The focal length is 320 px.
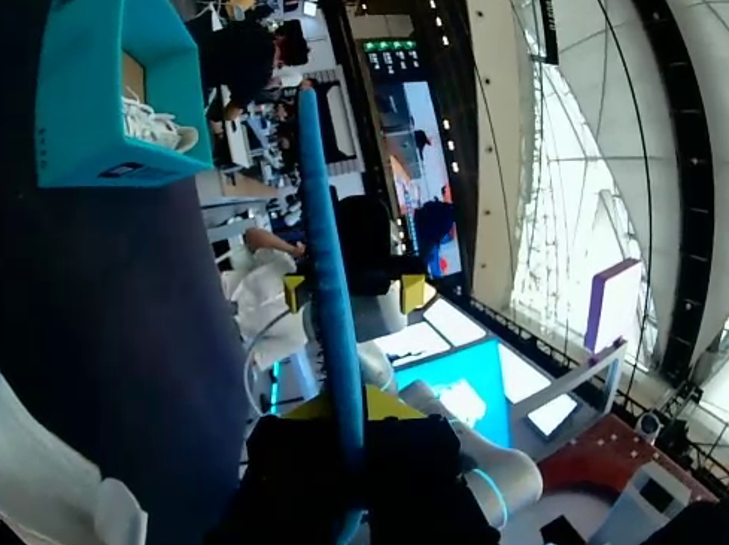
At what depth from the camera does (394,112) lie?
21.363 ft

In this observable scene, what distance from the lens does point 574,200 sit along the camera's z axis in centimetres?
457.1

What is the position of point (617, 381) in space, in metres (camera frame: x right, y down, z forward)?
(2.321, 1.017, 2.062)

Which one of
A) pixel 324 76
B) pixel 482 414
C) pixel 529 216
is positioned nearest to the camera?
pixel 482 414

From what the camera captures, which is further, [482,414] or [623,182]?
[623,182]

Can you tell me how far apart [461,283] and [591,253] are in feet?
10.34

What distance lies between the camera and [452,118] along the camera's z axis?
20.529 ft

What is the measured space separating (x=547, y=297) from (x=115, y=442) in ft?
20.56

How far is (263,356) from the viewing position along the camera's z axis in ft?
4.60

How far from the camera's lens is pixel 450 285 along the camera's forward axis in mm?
6989

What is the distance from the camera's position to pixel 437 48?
566.1 centimetres

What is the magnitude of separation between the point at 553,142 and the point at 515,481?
19.834 feet

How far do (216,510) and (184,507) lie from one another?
0.372ft

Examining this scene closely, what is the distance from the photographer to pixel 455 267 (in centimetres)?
696.9

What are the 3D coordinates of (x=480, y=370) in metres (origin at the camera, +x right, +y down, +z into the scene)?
(0.575, 0.485, 1.437)

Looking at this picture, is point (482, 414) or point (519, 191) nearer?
point (482, 414)

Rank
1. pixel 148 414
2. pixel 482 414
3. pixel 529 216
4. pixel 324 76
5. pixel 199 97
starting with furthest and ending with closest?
pixel 324 76, pixel 529 216, pixel 482 414, pixel 199 97, pixel 148 414

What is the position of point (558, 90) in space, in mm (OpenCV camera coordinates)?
(3528, -3264, 4194)

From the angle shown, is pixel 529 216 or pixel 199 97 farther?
pixel 529 216

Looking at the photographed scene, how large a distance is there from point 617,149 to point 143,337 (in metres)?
5.89

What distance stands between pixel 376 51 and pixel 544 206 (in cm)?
518.0

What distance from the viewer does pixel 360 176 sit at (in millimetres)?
7327

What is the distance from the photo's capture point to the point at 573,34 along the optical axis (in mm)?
3206
